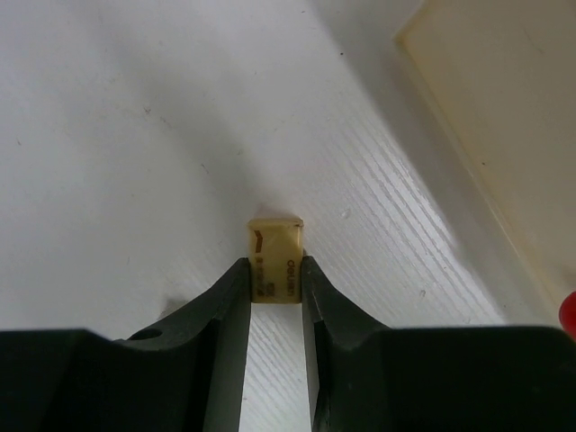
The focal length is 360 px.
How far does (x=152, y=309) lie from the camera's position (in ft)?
0.513

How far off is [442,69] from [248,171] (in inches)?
3.20

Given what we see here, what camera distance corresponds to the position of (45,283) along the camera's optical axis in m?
0.155

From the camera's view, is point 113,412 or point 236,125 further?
point 236,125

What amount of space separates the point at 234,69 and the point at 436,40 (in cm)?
7.3

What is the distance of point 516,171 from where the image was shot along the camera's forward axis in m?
0.128

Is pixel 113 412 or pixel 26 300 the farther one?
pixel 26 300

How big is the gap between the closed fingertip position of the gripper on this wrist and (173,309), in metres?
0.051

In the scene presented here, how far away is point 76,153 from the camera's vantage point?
14.4cm

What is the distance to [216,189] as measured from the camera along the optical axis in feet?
0.479

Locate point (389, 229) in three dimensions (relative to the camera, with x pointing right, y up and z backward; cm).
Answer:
(4.2, -0.4, -14.9)

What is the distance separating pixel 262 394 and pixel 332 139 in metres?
0.119

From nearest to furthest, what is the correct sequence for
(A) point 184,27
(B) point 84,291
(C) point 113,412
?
(C) point 113,412, (A) point 184,27, (B) point 84,291

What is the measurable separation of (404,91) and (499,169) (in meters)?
0.048

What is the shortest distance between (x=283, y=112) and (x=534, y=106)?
83mm

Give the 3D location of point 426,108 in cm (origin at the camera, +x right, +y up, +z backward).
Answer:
(5.4, 4.3, -13.9)

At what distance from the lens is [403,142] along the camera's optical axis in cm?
14.2

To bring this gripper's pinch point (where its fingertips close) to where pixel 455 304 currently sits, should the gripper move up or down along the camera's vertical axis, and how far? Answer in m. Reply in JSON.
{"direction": "down", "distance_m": 0.019}

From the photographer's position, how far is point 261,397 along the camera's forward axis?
0.540 ft

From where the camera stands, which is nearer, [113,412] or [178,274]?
[113,412]

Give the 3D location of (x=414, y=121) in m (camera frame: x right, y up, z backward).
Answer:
(0.049, 0.038, -0.140)

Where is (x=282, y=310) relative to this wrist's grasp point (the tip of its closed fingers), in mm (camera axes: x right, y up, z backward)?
(2, -21, -7)

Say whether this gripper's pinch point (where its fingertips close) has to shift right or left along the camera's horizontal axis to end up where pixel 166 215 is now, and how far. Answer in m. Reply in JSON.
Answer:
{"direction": "left", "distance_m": 0.046}

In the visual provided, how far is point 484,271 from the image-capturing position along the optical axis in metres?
0.152

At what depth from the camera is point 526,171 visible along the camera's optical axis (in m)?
0.122

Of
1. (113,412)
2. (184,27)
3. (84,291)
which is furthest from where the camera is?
(84,291)

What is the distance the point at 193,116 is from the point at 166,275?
2.68 inches
